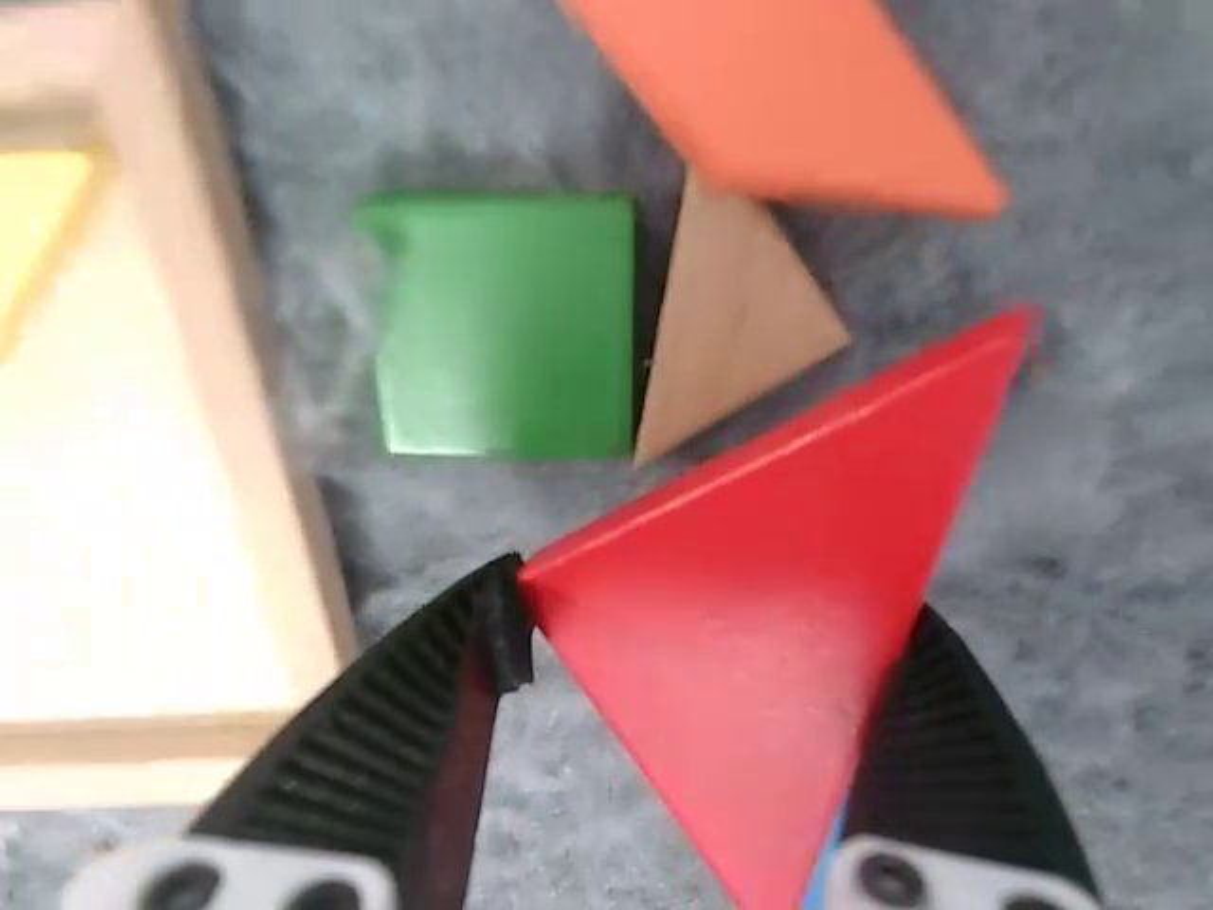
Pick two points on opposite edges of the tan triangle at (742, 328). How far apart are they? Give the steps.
Actual span ≈ 2.5 cm
Endpoints: (659, 314), (842, 347)
Span in the image = sqrt((842 - 659)^2 + (347 - 314)^2) = 186 px
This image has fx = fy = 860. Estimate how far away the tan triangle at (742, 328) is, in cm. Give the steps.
Depth = focal length * actual span / span in the image = 860 * 2.5 / 186 = 11.6 cm
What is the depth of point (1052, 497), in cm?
12.5
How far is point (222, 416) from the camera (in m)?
0.117
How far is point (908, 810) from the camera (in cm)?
8.1
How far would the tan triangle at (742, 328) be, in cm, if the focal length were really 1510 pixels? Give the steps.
Depth = focal length * actual span / span in the image = 1510 * 2.5 / 186 = 20.3 cm
